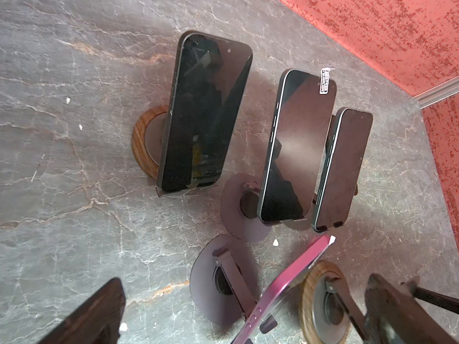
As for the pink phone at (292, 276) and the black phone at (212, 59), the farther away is the black phone.
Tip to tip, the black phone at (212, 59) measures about 143 mm.
